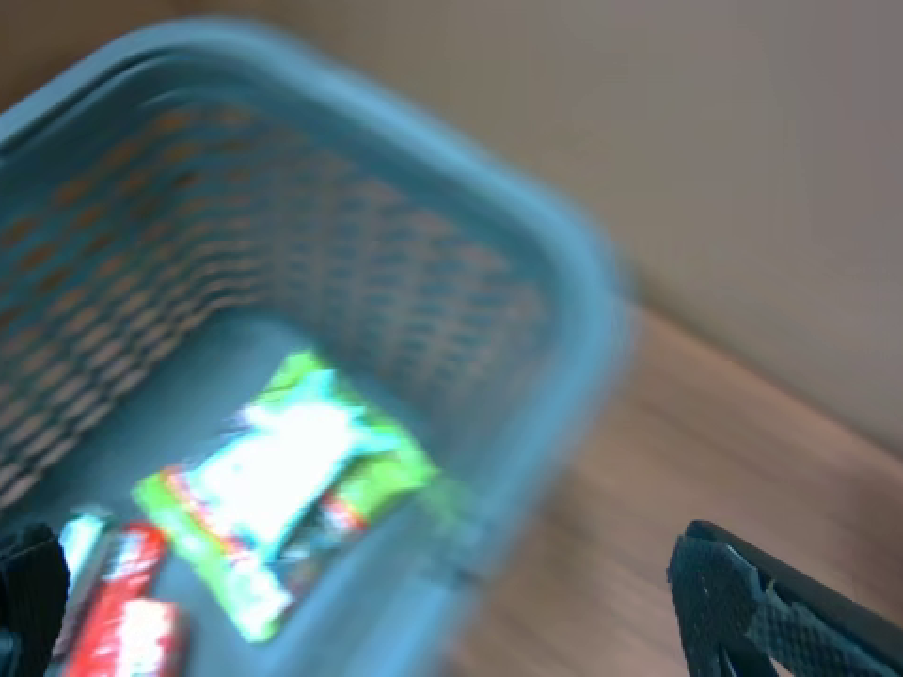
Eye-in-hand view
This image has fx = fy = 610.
* **the green packet @ (286, 478) from gripper fingertips:** 34.4 cm
* **depth reading for the red packet @ (128, 612):** 39.9 cm
* **planar fingertip move to the red packet @ (128, 612):** left 15.9 cm, down 26.4 cm
